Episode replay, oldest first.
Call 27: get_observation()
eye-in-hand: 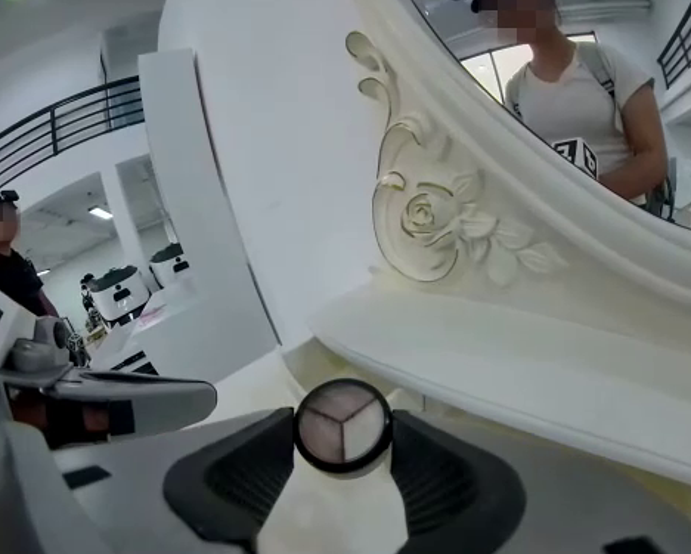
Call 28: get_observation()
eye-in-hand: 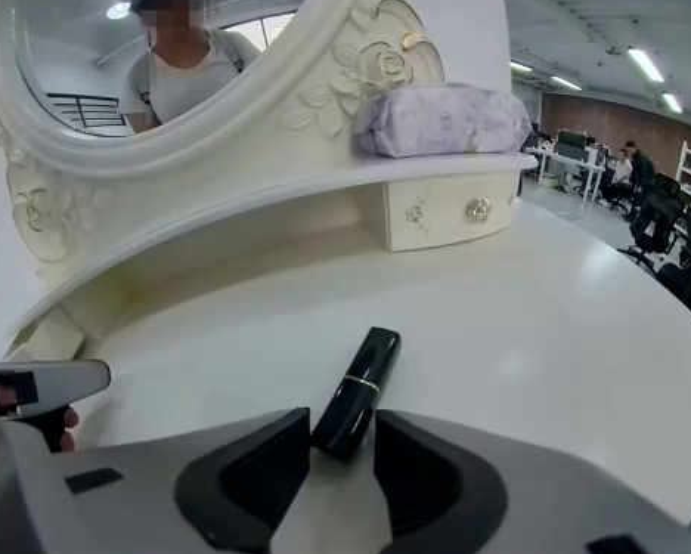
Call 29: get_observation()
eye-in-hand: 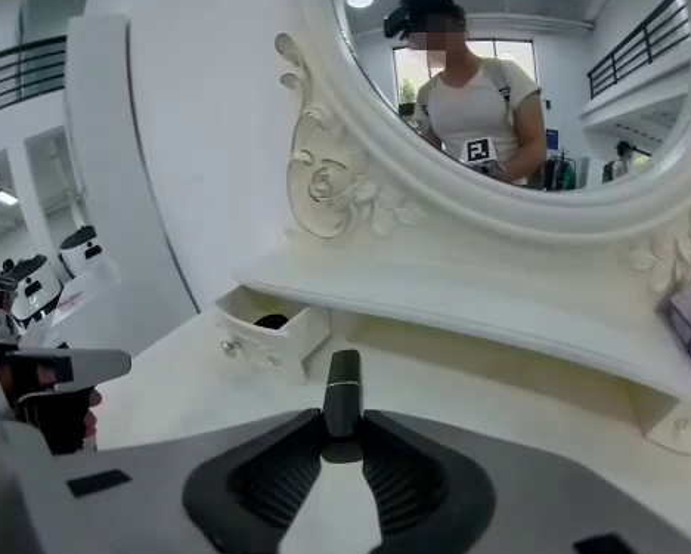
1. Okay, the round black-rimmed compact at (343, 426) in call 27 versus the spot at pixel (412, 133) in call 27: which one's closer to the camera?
The round black-rimmed compact at (343, 426) in call 27
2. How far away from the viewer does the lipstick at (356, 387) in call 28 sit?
~4.4 inches
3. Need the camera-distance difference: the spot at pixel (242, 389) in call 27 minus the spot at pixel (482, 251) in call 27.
~3.9 inches
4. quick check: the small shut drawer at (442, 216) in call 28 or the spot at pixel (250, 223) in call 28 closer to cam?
The small shut drawer at (442, 216) in call 28
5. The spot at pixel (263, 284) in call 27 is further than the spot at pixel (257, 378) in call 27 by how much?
~24.4 inches
